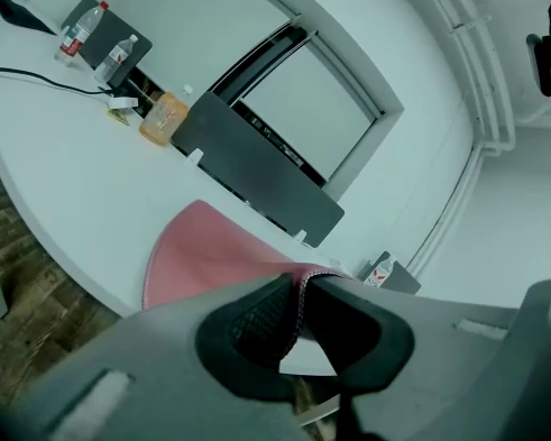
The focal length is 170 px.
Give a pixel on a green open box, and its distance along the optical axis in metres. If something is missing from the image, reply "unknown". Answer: unknown
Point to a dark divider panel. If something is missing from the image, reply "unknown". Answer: (266, 173)
